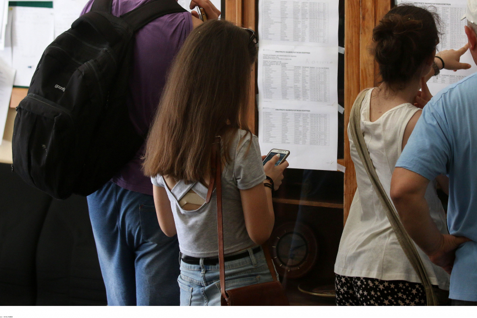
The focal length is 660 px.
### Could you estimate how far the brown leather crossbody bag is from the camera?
171 centimetres

